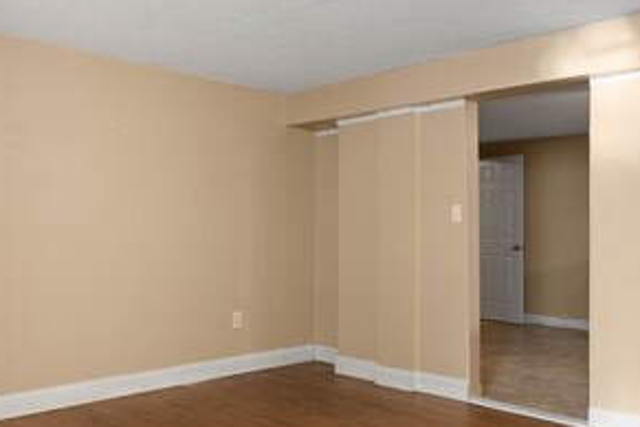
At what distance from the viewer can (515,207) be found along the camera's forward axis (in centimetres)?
733

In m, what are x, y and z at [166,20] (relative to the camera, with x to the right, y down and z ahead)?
(-0.88, -1.12, 3.52)

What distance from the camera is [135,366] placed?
14.4ft

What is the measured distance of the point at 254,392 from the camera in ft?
14.2

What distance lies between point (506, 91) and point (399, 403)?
7.55 feet

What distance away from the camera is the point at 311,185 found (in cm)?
560

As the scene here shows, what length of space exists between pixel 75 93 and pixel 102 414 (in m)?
2.19

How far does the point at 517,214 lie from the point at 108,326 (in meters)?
5.19

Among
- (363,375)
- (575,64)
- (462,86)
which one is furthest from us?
(363,375)

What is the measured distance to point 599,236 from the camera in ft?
11.0

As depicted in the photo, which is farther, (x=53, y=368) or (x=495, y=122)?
(x=495, y=122)

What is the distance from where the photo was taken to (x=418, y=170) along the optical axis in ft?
14.4

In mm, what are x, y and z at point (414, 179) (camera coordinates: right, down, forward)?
(754, -256, 4399)

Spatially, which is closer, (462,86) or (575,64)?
(575,64)

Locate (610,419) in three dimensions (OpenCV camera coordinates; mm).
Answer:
(1746, 1233, 3222)

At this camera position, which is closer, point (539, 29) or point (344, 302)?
point (539, 29)

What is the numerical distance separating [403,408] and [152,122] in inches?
111

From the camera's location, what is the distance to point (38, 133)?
4.05 metres

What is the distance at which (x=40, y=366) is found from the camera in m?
3.98

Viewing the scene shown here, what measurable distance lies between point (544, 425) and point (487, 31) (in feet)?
8.12

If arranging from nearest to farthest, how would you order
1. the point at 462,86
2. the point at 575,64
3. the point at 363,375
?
1. the point at 575,64
2. the point at 462,86
3. the point at 363,375

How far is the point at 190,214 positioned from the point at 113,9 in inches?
70.3

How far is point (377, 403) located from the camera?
3.99 m
